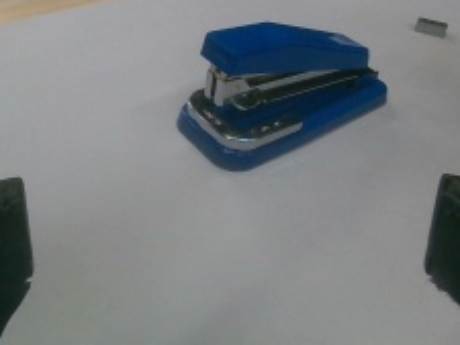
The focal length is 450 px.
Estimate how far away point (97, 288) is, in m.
0.174
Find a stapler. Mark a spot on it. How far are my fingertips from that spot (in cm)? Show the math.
Where the fingertips would meet: pixel (222, 197), depth ≈ 11.4 cm
Stapler: pixel (293, 82), depth ≈ 24.7 cm
Forward = object depth − fingertip depth = 24.7 − 11.4 = 13.3 cm
Right of the fingertips ≈ 5.1 cm
Down from the fingertips ≈ -5.5 cm
Distance = √(forward² + right² + down²) = √(13.3² + 5.1² + (-5.5)²) = 15.3 cm
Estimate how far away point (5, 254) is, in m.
0.079
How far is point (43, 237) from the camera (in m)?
0.190
